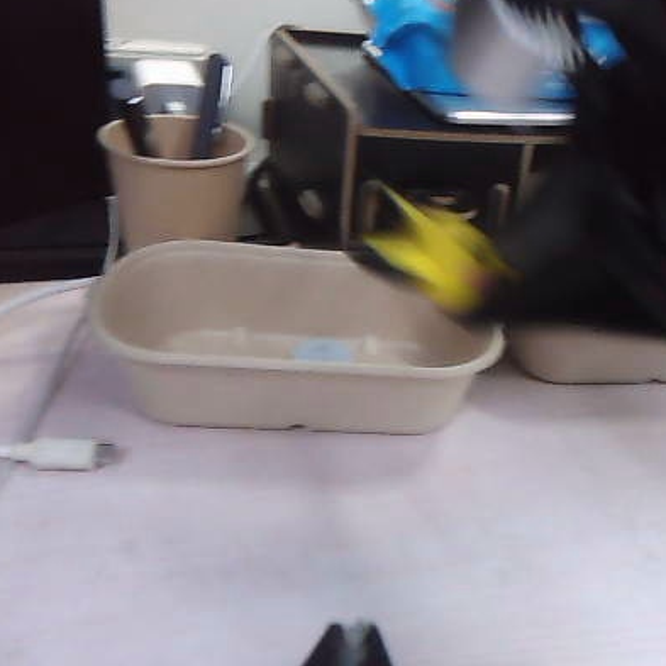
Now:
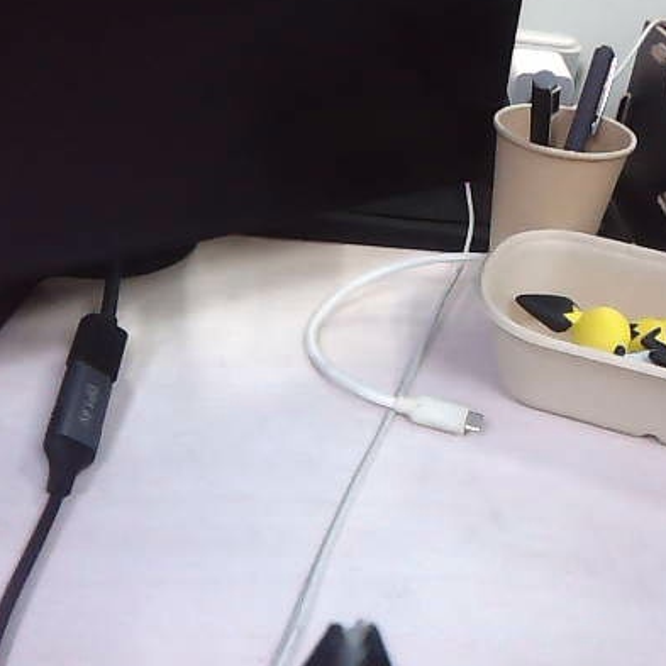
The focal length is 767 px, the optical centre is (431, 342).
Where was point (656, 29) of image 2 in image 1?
[277, 33]
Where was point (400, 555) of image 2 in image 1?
[12, 613]
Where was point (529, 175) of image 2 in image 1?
[141, 189]
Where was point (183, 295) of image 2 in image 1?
out of view
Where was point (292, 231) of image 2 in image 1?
out of view
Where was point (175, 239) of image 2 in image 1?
out of view
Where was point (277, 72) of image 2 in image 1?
out of view
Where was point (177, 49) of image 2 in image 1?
out of view
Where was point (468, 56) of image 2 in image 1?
[52, 71]
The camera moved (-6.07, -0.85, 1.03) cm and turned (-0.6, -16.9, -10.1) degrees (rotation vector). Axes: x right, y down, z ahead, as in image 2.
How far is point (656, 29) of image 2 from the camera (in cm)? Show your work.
In image 1: (277, 33)
Lens distortion: small
Without the rotation = (277, 33) rotated by (0.6, 16.9, 10.1) degrees = (561, 23)
Disparity in x = 561 − 656 = -95 px
Pixels from centre = 561 − 431 = 130 px
Depth = (focal length × move right − pixels from centre × move ahead) / disparity = (767 × (-6.07) − 130 × 1.03) / (-95) = (-4655.69 − 133.9) / (-95) = -4789.59 / (-95) = 50.4 cm
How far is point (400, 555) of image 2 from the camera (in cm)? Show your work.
In image 1: (12, 613)
Lens distortion: small
Without the rotation = (12, 613) rotated by (0.6, 16.9, 10.1) degrees = (237, 524)
Disparity in x = 237 − 400 = -163 px
Pixels from centre = 237 − 431 = -194 px
Depth = (focal length × move right − pixels from centre × move ahead) / disparity = (767 × (-6.07) − (-194) × 1.03) / (-163) = (-4655.69 − (-199.82)) / (-163) = -4455.87 / (-163) = 27.3 cm
